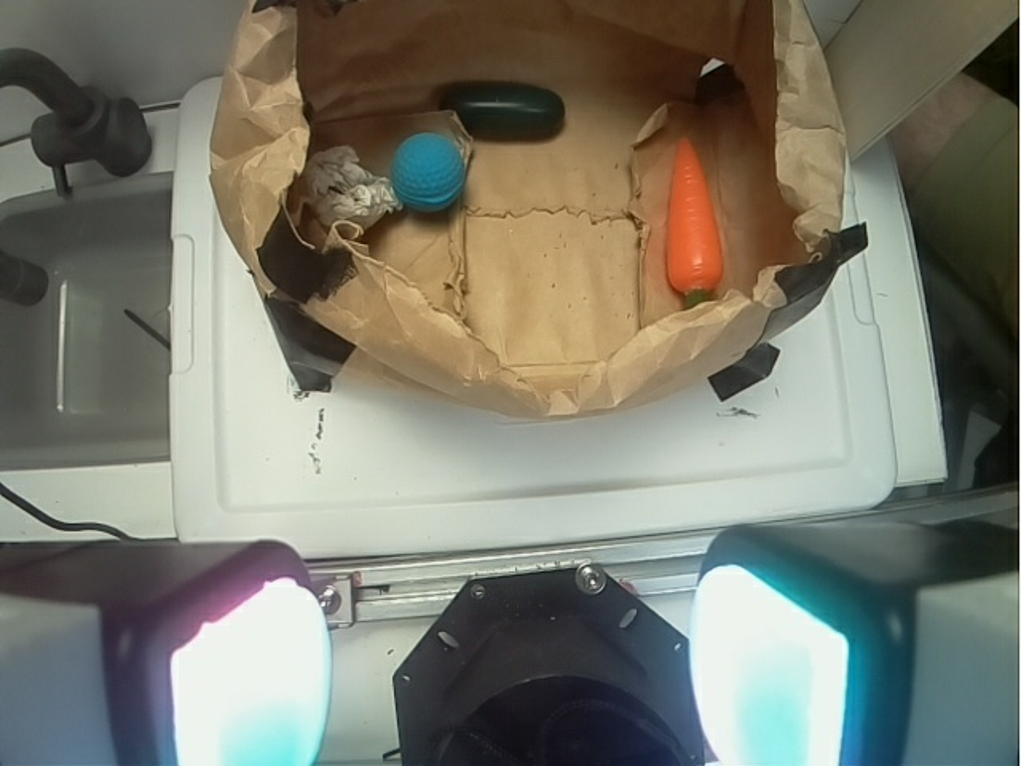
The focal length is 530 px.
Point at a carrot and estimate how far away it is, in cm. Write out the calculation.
Pixel: (693, 235)
Edge pixels: (669, 222), (715, 222)
Size in pixels = 715 - 669 = 46 px
Physical size ≈ 2.6 cm
Depth = focal length * physical size / size in pixels = 530 * 2.6 / 46 = 30.0 cm
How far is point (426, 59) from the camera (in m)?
0.293
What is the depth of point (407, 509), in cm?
29.4
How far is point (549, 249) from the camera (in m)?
0.307
